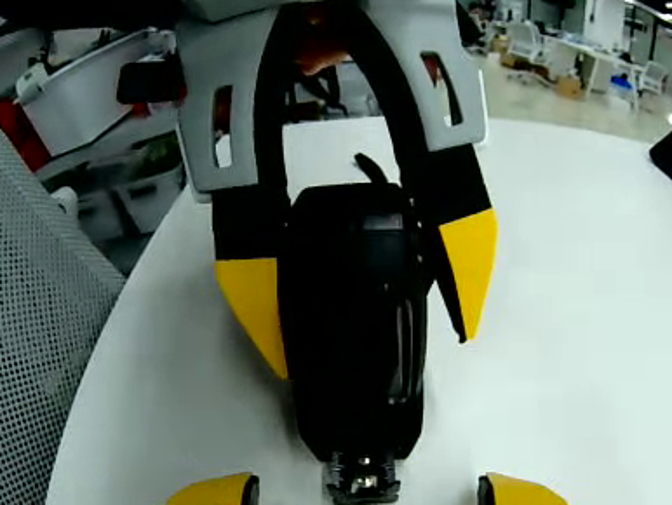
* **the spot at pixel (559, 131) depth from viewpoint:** 42.8 centimetres.
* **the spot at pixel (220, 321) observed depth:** 20.3 centimetres.
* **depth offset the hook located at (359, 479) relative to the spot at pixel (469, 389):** -4.2 centimetres.
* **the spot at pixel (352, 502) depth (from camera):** 11.3 centimetres.
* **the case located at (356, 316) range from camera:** 10.7 centimetres.
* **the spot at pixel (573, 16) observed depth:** 349.2 centimetres.
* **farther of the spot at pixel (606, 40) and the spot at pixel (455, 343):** The spot at pixel (606, 40).
